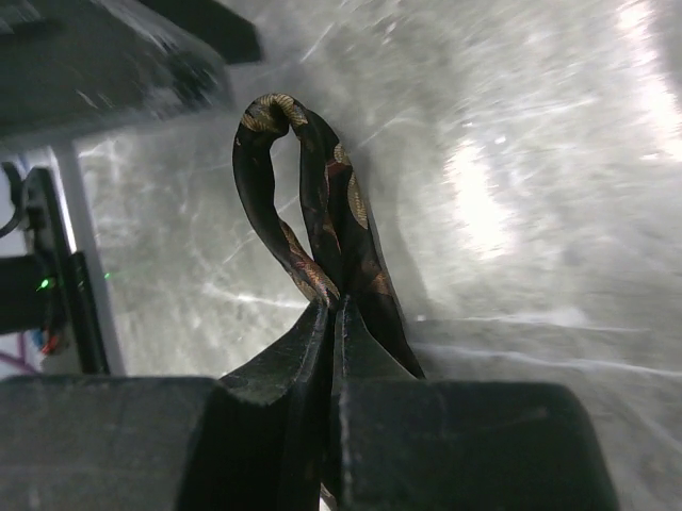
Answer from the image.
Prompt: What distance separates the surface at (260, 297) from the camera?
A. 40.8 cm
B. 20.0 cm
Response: B.

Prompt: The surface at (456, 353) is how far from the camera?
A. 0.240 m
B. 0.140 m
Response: B.

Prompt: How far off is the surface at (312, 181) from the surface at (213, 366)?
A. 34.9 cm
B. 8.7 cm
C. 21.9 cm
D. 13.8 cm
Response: D.

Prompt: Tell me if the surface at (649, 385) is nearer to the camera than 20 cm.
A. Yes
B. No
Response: A.

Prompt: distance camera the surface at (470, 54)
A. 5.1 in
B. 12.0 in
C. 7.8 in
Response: A.

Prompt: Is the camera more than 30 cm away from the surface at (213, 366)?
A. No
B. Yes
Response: A.

